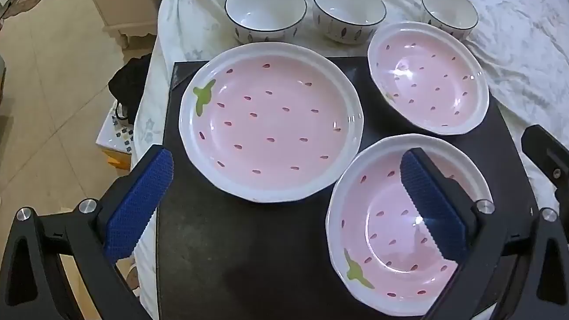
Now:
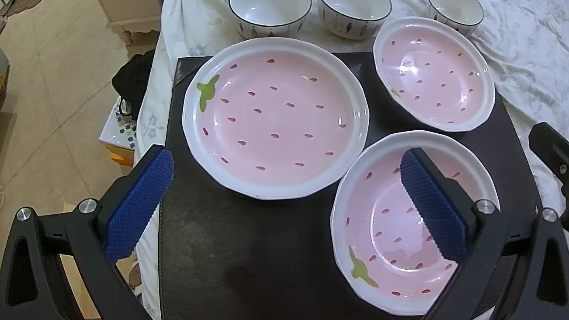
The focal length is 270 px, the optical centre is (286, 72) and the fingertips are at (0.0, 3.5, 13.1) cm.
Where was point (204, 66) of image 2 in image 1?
[201, 71]
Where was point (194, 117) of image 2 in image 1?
[191, 121]
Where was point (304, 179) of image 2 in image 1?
[300, 183]
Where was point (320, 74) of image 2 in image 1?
[316, 79]
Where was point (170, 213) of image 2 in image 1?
[167, 217]
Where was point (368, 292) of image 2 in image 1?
[364, 293]
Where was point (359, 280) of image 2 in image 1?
[354, 281]
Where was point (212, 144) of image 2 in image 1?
[209, 148]
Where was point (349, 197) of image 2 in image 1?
[344, 200]
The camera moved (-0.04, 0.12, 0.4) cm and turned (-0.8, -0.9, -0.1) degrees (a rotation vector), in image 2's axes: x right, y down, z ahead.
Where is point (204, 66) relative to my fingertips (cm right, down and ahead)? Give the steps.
Match in image 1: (201, 71)
Lens distortion: small
With the camera's turn undone = (201, 71) rotated by (0.8, 0.9, 0.1) degrees = (206, 67)
Disparity in x = 206 - 204 = 2 px, too small to triangulate
Depth by eye: about 29.6 cm
Right of the camera: about -9.2 cm
Down from the camera: about -0.6 cm
Offset = (right, down, depth) - fingertips = (-9.2, -0.6, 29.6) - (0.0, 3.5, 13.1) = (-9.2, -4.1, 16.5) cm
Between the fingers? no
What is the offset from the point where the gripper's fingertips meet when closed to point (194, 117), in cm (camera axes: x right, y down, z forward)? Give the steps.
Match in image 1: (191, 121)
Lens distortion: small
With the camera's turn undone = (191, 121) rotated by (0.8, 0.9, 0.1) degrees = (196, 117)
Disparity in x = 196 - 194 = 2 px, too small to triangulate
Depth by eye: about 26.4 cm
Right of the camera: about -9.4 cm
Down from the camera: about 4.7 cm
Offset = (right, down, depth) - fingertips = (-9.4, 4.7, 26.4) - (0.0, 3.5, 13.1) = (-9.4, 1.2, 13.3) cm
Between the fingers? no
